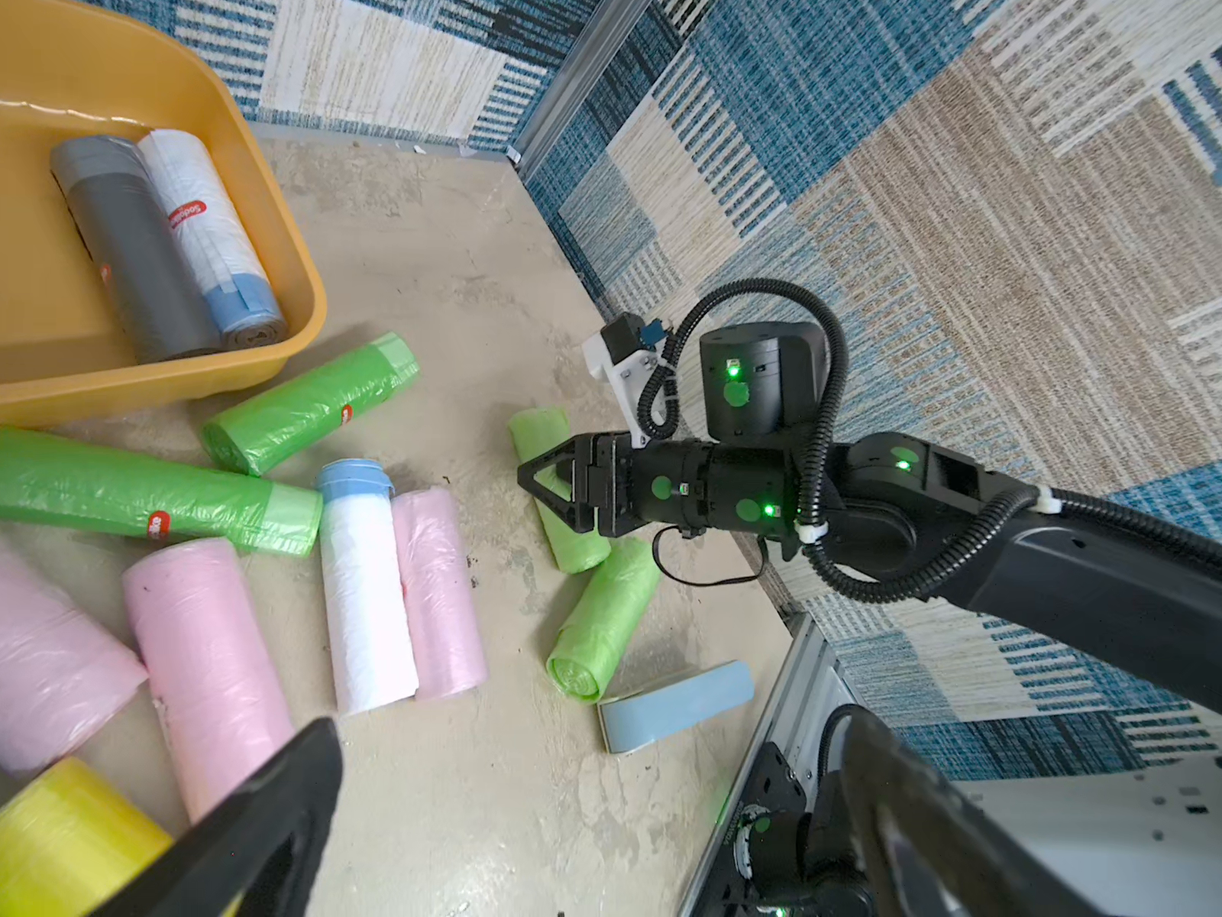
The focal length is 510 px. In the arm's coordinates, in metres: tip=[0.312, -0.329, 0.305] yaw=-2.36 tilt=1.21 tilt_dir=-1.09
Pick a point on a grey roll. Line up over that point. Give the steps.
Grey roll: at (97, 166)
Spot straight below the gripper: (270, 813)
Gap right in the image ≈ -0.208 m
Gap up in the image ≈ 0.293 m
Image right, in the arm's axes = (cos(yaw), sin(yaw)) = (cos(-2.36), sin(-2.36)) = (-0.710, -0.704)
Image up, in the arm's axes = (-sin(yaw), cos(yaw)) = (0.704, -0.710)
Move = gap right × image right + gap up × image up = -0.208 × (-0.710, -0.704) + 0.293 × (0.704, -0.710) = (0.354, -0.062) m
Goal = tip + move = (0.312, -0.329) + (0.354, -0.062) = (0.666, -0.391) m
Length of the move = √(0.354² + (-0.062)²) = 0.359 m
Lined up before the move (within 0.02 m)? 0.359 ≥ 0.02, so no
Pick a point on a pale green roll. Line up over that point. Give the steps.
Pale green roll: at (612, 606)
Spot straight below the gripper: (270, 813)
Gap right in the image ≈ 0.197 m
Gap up in the image ≈ 0.136 m
Image right, in the arm's axes = (cos(yaw), sin(yaw)) = (cos(-2.36), sin(-2.36)) = (-0.710, -0.704)
Image up, in the arm's axes = (-sin(yaw), cos(yaw)) = (0.704, -0.710)
Move = gap right × image right + gap up × image up = 0.197 × (-0.710, -0.704) + 0.136 × (0.704, -0.710) = (-0.044, -0.235) m
Goal = tip + move = (0.312, -0.329) + (-0.044, -0.235) = (0.268, -0.564) m
Length of the move = √((-0.044)² + (-0.235)²) = 0.239 m
Lined up before the move (within 0.02 m)? 0.239 ≥ 0.02, so no
